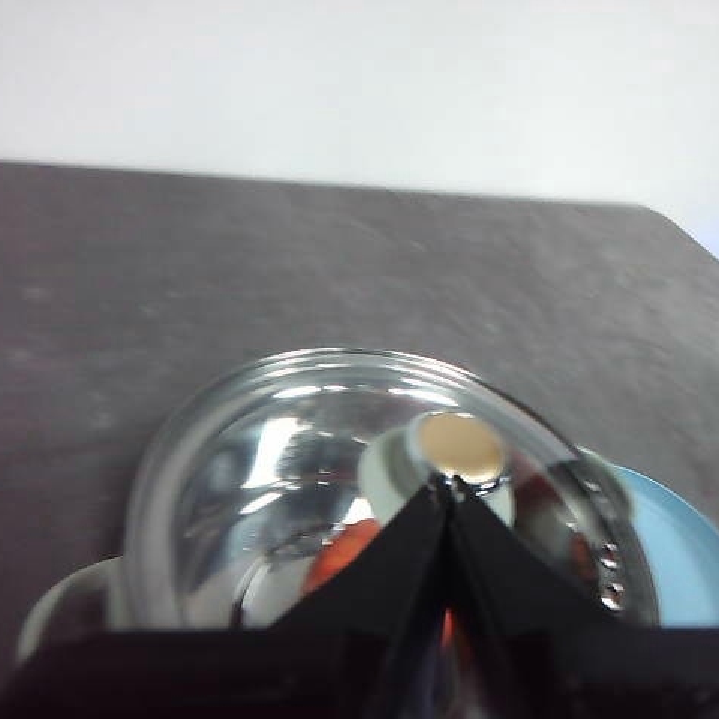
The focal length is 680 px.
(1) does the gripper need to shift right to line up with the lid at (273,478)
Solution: no
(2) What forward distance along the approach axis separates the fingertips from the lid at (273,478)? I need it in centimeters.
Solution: 20.7
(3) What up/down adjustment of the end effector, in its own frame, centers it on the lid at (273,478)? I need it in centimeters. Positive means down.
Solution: 11.7
